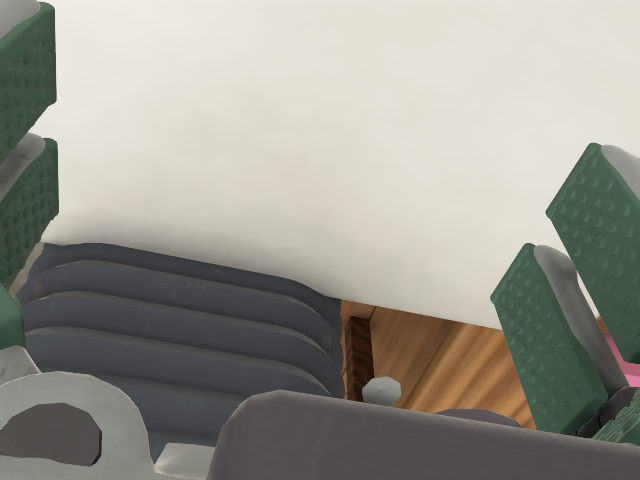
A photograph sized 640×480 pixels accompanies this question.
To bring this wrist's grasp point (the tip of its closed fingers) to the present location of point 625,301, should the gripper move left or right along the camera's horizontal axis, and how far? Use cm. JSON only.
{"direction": "right", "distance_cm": 5.9}

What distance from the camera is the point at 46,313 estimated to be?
0.462m

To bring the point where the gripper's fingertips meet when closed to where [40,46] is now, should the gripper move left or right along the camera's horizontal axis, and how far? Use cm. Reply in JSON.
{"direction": "left", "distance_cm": 5.0}

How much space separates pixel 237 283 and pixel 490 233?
231 mm

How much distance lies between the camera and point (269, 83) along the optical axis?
16.70 inches

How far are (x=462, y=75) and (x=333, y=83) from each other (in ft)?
0.303

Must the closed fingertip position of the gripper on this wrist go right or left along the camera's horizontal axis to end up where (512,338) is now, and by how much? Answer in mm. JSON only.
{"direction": "right", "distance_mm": 49}

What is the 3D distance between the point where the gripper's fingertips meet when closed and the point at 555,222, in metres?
0.057

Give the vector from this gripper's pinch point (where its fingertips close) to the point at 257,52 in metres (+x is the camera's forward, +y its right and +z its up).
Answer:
(0.274, -0.042, 0.116)

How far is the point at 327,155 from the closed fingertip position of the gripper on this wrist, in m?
0.332

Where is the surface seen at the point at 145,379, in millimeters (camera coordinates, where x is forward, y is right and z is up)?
(439, -130, -104)

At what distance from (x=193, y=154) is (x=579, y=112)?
11.65 inches

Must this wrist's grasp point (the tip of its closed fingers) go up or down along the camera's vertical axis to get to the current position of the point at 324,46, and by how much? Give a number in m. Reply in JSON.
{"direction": "up", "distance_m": 0.119}

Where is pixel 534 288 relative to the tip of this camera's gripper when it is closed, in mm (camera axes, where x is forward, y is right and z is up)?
(3, 52, -26)

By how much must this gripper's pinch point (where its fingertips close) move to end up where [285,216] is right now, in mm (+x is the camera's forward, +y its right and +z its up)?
(367, -28, 6)

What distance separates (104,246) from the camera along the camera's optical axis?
521mm

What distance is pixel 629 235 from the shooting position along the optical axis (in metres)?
0.111

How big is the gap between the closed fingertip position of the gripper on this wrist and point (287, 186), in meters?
0.349

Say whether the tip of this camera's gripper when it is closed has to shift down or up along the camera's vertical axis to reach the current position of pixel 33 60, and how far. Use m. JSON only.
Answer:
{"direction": "up", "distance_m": 0.018}

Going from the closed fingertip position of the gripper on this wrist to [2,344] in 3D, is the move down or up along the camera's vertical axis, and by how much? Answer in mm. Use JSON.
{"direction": "down", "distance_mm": 25}
